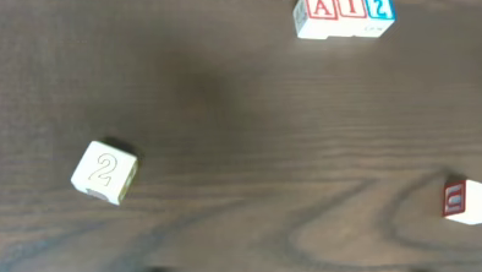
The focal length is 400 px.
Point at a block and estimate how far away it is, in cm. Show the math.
Pixel: (107, 168)
Edge pixels: (79, 161), (130, 183)
Apparent size = √((130 − 79)² + (183 − 161)²) = 56 px
Physical size ≈ 3.4 cm
Distance = focal length × physical size ÷ apparent size = 400 × 3.4 ÷ 56 = 24.3 cm
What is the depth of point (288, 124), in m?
0.337
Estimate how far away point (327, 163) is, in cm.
33.8
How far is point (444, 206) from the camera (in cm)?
36.2
